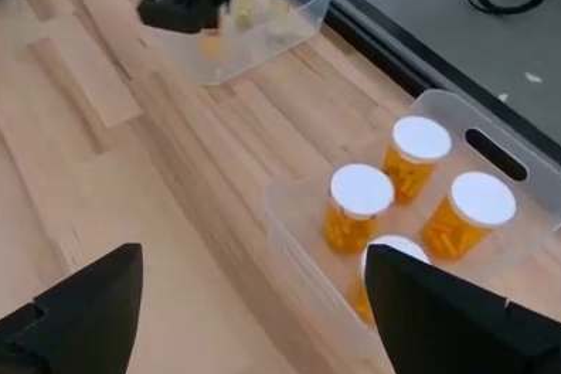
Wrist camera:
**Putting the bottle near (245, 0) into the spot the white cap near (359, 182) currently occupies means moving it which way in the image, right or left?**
right

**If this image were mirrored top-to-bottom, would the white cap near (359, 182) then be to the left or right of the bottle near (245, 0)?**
right

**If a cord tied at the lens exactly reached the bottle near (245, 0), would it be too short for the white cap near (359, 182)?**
no

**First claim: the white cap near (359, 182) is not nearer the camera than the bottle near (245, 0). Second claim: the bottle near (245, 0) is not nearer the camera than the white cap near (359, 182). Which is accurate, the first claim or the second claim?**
the second claim

